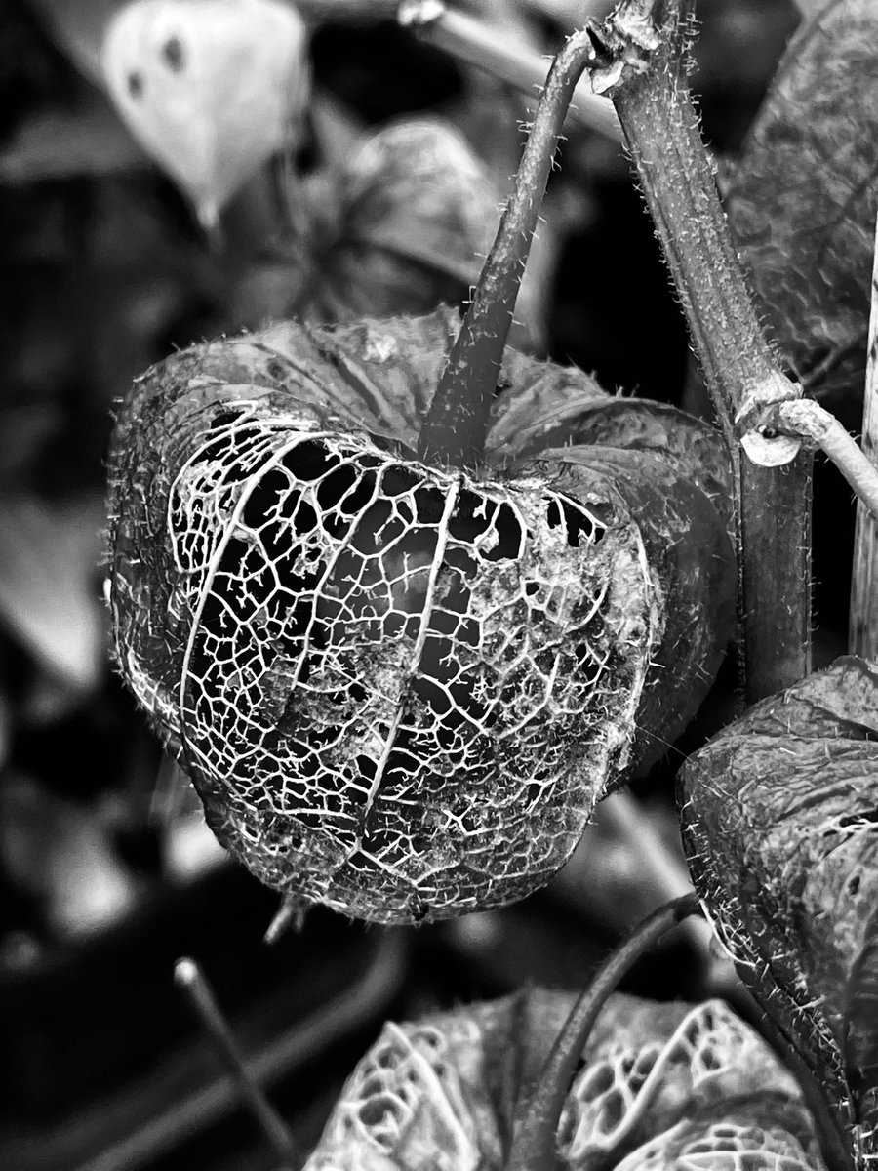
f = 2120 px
Say the depth of the thin twig at (498, 285). Report lengths in inches. Answer in JSON. Answer: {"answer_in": 5}
Quick question, how long is the thin twig at (498, 285)? Report lengths in inches. Answer in JSON. Answer: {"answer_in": 1}
Guess how far the dried physalis husk at (409, 605) is from the lens. Report lengths in inches. Answer in JSON. Answer: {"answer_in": 5}
Does a 0.7 in opening suffice to grasp the dried physalis husk at (409, 605) across its width? Answer in JSON. Answer: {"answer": false}
